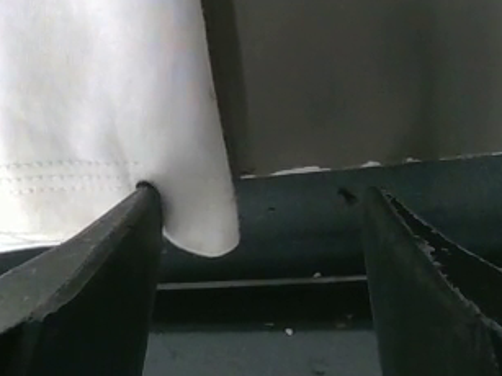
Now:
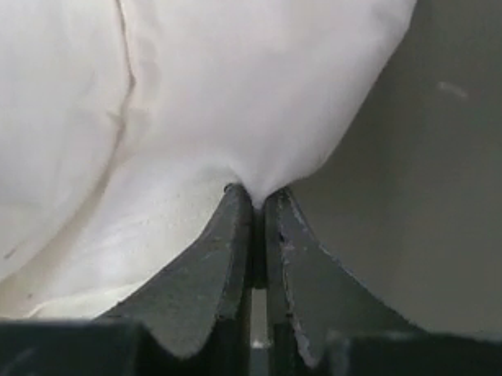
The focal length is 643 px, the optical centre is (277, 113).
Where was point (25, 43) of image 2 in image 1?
out of view
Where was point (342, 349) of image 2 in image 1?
on the gripper
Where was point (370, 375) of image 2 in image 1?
on the gripper
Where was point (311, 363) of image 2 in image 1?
on the gripper
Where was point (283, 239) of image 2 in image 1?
on the gripper
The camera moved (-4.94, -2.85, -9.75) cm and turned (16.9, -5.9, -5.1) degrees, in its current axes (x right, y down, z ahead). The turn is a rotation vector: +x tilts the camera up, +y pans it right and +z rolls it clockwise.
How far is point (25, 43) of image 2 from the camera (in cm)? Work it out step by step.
Same point in image 1: out of view, so can't triangulate
Estimated depth ≈ 27.9 cm
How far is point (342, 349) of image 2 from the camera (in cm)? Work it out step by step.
Same point in image 1: it moves with the camera, so can't triangulate
Estimated depth ≈ 3.5 cm
